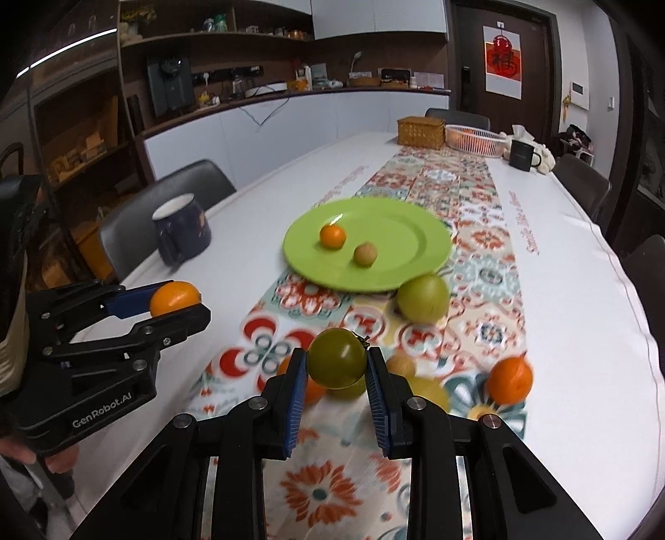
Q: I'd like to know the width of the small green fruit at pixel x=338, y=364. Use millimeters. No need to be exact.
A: 27mm
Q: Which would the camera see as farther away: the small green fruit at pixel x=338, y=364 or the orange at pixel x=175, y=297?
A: the orange
